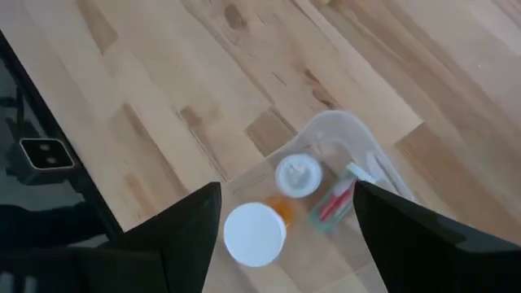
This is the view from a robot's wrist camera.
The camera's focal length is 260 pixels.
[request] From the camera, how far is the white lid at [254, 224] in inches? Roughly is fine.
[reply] 7
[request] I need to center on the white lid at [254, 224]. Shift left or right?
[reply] left
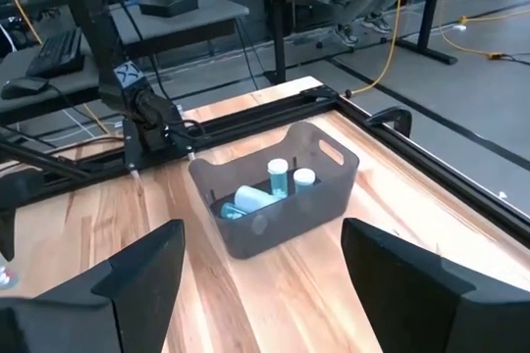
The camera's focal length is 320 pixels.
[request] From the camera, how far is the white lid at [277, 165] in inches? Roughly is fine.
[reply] 17
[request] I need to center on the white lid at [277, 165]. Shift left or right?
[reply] right
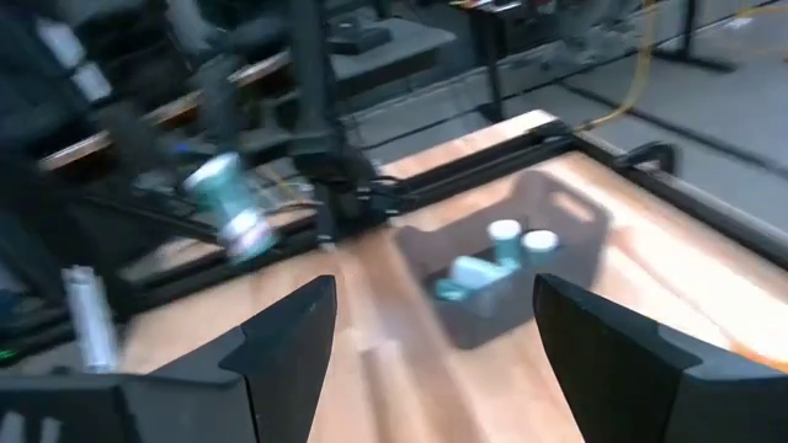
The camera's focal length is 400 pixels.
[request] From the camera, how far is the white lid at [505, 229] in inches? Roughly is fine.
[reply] 17
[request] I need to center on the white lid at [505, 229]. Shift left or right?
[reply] right
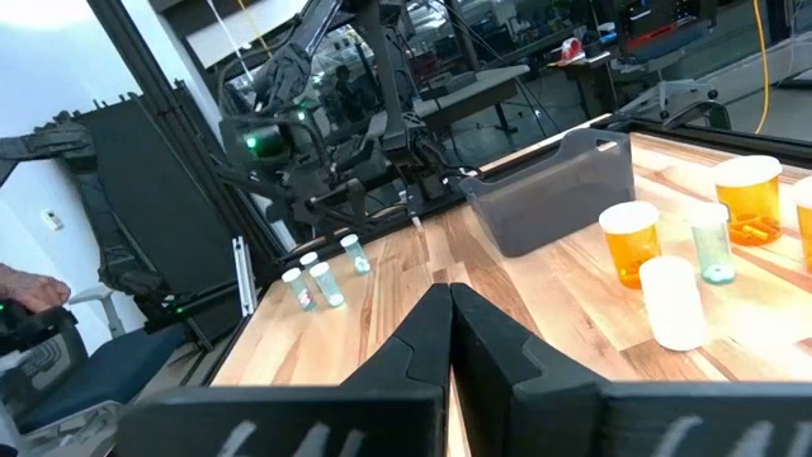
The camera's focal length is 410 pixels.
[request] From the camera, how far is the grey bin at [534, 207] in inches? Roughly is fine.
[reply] 18
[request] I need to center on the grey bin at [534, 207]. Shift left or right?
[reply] right
